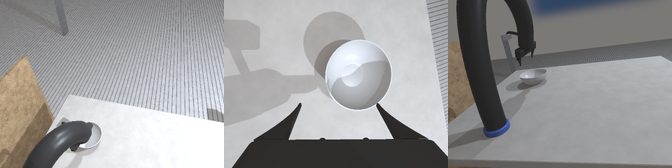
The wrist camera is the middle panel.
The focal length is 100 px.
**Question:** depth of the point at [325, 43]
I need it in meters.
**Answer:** Around 0.268 meters.

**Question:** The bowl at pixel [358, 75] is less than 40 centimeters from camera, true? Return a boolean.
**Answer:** True

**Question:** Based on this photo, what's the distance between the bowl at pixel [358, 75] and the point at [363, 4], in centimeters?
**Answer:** Around 20.2 centimeters.

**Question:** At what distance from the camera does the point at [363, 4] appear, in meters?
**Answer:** Around 0.273 meters.

